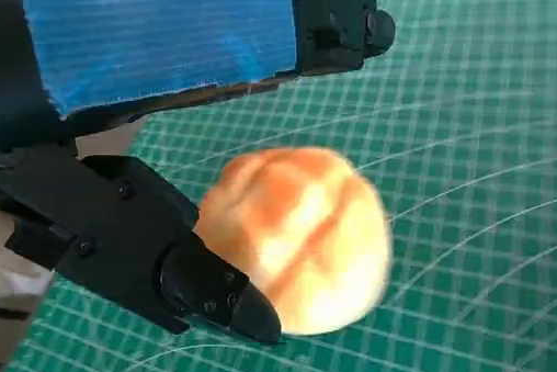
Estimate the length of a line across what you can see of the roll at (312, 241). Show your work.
Physical size ≈ 7.7 cm
Opposite edges: (236, 156), (372, 308)
Apparent size = √((372 - 236)² + (308 - 156)²) = 204 px
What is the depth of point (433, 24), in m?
0.243
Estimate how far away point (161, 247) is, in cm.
8.8
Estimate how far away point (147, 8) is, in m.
0.060
